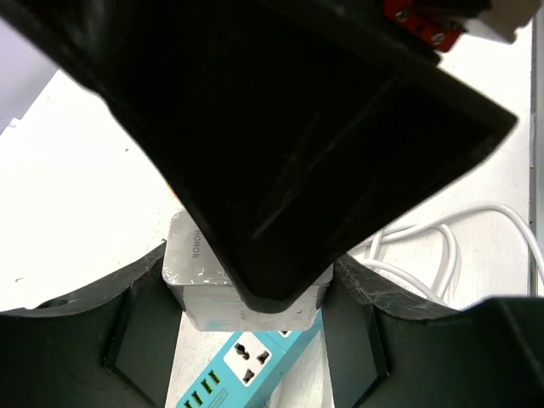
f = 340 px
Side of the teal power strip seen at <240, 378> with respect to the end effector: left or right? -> Left.
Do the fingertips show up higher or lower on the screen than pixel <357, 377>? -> Higher.
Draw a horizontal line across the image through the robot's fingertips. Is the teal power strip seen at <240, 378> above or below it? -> Below.
